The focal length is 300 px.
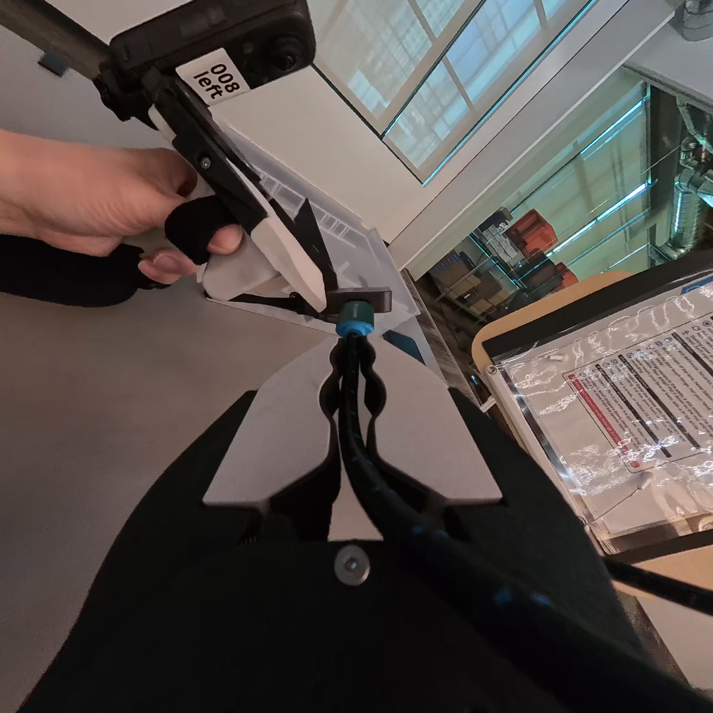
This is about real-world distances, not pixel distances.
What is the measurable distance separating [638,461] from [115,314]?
0.54 meters

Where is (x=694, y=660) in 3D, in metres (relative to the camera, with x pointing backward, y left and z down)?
(-2.500, -2.823, 2.537)

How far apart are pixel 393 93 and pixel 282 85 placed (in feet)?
3.02

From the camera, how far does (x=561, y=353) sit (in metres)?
0.40

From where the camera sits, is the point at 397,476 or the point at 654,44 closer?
the point at 397,476

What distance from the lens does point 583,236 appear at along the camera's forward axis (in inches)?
188.35

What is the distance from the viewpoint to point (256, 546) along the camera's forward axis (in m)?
0.05

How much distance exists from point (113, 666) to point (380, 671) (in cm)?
3.6

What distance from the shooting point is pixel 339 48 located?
2144mm

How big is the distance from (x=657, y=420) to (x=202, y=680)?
0.46 m

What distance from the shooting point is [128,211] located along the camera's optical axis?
6.39 inches

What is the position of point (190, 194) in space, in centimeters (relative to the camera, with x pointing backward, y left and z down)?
(-17.1, 9.5, -9.3)

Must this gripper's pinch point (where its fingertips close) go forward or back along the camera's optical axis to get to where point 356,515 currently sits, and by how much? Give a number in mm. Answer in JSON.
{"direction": "forward", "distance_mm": 158}

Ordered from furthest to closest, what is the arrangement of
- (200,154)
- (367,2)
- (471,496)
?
(367,2)
(200,154)
(471,496)

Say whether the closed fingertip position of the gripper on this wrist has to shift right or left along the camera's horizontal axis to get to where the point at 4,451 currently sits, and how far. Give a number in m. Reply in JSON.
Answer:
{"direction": "left", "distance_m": 0.195}

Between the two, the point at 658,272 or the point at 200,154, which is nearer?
the point at 200,154

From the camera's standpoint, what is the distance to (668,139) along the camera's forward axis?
352.2cm

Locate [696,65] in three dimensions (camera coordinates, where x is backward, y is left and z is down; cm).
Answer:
(-208.6, -236.9, -202.7)

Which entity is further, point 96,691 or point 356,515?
point 356,515

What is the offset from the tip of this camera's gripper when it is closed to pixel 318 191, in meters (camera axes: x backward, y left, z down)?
(-0.313, 0.057, -0.245)

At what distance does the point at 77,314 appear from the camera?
230 millimetres

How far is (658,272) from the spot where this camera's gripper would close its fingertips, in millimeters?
467

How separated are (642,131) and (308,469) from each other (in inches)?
214.45

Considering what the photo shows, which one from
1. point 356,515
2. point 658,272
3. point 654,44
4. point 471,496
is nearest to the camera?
point 471,496

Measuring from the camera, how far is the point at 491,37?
2.36 metres

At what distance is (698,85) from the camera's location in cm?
206.0

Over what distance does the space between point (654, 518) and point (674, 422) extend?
104 mm
